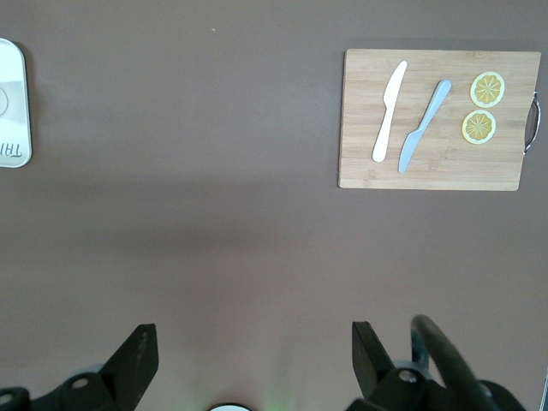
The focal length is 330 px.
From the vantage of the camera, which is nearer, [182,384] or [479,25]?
[479,25]

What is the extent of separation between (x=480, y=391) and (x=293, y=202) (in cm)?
53.2

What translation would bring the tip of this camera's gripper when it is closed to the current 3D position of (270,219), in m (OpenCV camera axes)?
(0.000, -0.036, 0.463)

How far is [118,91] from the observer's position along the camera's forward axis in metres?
0.59

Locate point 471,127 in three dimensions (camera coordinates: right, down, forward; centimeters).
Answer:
(34.5, -14.1, 58.1)

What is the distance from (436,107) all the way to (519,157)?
0.594 feet

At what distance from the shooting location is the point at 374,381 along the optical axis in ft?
0.38

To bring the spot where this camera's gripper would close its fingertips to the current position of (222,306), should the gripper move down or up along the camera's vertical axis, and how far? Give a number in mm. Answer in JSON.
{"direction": "down", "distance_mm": 140}

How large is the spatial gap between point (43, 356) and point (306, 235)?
0.61 meters

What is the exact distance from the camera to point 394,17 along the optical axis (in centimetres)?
55.7

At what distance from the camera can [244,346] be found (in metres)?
0.68

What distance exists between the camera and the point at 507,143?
1.923 feet

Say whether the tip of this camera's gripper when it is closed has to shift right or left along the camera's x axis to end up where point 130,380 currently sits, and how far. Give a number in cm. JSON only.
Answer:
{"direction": "left", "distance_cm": 4.3}

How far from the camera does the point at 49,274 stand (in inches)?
25.77

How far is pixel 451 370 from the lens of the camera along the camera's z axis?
107 millimetres

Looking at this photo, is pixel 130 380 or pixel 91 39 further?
pixel 91 39

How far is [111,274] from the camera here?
653mm

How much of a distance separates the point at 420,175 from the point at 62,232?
68.7cm

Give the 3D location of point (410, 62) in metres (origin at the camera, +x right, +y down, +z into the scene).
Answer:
(0.229, -0.245, 0.559)

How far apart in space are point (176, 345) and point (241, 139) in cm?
44.0

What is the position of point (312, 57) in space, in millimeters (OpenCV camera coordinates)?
(64, -258, 571)

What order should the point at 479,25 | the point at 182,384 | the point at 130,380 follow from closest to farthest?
the point at 130,380, the point at 479,25, the point at 182,384

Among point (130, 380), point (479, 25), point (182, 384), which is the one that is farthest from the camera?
point (182, 384)

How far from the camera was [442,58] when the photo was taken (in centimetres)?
55.8

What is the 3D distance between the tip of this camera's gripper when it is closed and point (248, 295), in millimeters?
508

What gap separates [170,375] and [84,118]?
0.54m

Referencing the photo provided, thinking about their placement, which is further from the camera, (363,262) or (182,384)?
(182,384)
